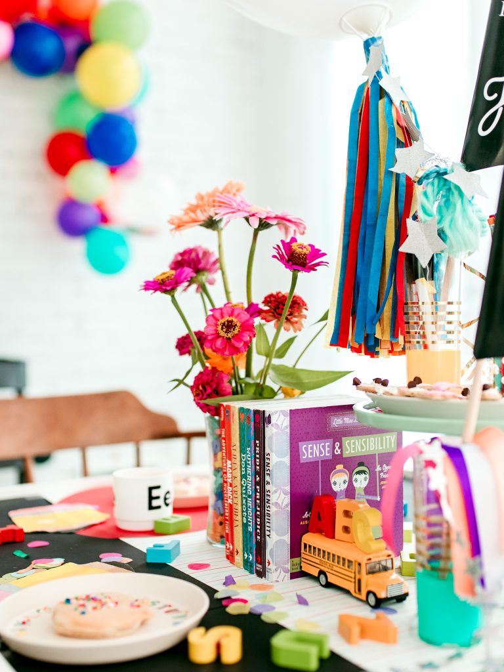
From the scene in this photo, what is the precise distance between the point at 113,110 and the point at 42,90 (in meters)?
0.29

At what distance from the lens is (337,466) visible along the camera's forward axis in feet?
2.75

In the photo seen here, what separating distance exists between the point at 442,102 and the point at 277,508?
4.81 ft

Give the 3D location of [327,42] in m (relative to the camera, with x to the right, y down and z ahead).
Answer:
(0.28, -1.10, 2.51)

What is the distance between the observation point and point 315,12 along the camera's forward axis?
883mm

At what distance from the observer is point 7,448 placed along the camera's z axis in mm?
1570

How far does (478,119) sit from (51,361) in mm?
2182

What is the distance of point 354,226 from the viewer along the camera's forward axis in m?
0.92

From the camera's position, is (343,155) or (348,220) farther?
(343,155)

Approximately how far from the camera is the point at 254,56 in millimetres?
3107

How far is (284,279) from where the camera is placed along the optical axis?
9.19 feet

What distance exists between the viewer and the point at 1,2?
2.43m

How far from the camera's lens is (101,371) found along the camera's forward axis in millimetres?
2795

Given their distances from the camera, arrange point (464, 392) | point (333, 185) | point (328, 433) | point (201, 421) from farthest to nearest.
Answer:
point (201, 421)
point (333, 185)
point (328, 433)
point (464, 392)

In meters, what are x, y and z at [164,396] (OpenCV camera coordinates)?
(-0.38, 0.26, 2.92)

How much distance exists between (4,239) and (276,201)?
1122 millimetres

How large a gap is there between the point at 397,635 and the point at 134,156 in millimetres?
2515

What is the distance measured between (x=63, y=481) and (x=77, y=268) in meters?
1.46

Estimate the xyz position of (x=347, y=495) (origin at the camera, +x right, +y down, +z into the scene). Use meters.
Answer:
(0.12, 0.20, 0.85)

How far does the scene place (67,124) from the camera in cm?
262

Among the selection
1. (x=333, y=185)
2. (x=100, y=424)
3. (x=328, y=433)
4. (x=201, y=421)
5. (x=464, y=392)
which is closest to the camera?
(x=464, y=392)

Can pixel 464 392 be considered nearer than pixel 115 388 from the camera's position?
Yes

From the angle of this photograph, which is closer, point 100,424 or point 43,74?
point 100,424
